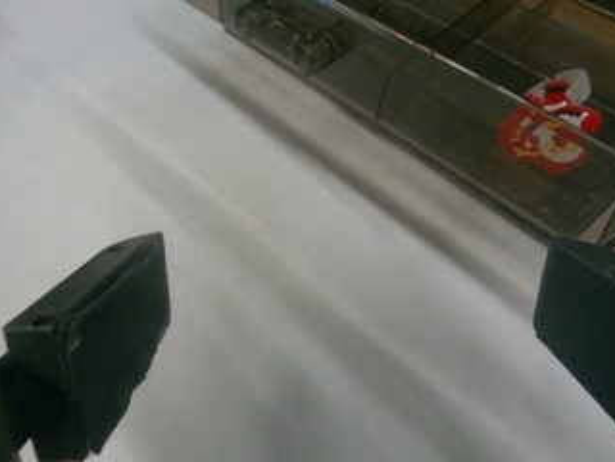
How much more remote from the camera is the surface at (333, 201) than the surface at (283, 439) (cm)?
5.8

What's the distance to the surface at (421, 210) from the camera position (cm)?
20.0

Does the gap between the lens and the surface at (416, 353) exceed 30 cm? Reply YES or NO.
NO

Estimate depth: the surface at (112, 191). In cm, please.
18.7

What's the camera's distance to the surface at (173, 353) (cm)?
15.1

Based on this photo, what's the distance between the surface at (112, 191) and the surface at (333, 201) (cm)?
10.1

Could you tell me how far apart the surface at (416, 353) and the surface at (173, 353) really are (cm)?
9.1

